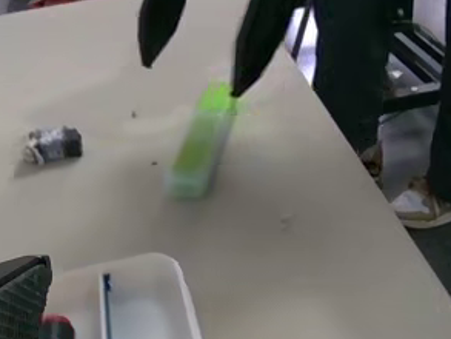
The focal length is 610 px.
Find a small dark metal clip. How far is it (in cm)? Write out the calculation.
Pixel: (54, 147)
Edges: (24, 149), (82, 142)
Size in the image = sqrt((82 - 24)^2 + (149 - 142)^2) = 58 px
Physical size ≈ 3.8 cm
Distance from the camera = focal length * physical size / size in the image = 610 * 3.8 / 58 = 40.0 cm
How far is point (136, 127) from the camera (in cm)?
42.5
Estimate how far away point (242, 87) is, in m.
0.316
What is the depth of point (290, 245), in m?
0.312
